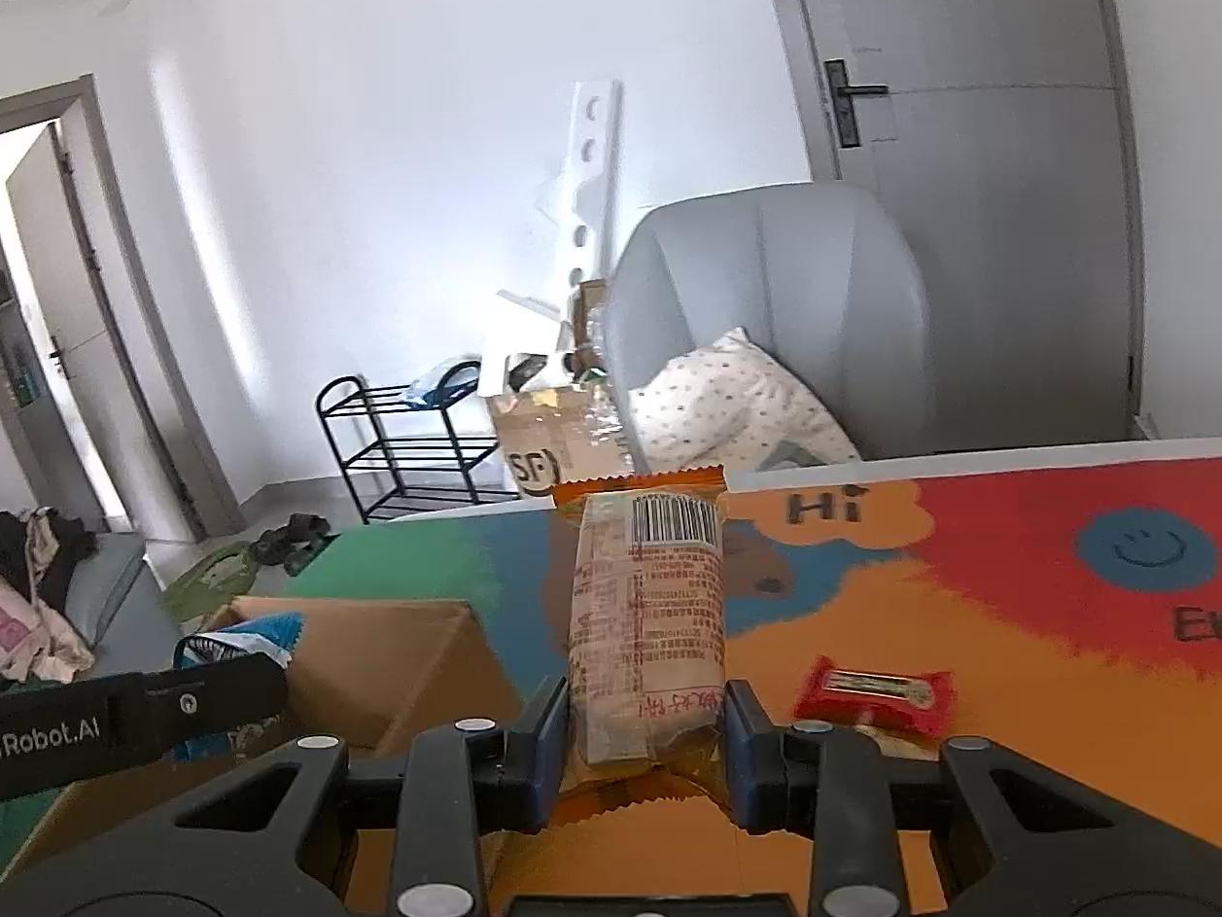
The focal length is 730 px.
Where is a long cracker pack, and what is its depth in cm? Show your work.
Position in the image: (645, 618)
Edges: (569, 630), (722, 626)
Size in the image = √((722 - 569)² + (630 - 626)²) = 153 px
True size ≈ 3.0 cm
Depth = focal length · true size / size in the image = 730 · 3.0 / 153 = 14.3 cm
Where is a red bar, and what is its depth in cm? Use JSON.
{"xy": [878, 691], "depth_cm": 31.2}
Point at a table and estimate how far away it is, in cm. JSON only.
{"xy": [1019, 657], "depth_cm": 32.9}
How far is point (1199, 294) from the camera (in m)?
1.225
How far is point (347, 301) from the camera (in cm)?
226.9
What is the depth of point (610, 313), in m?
1.056
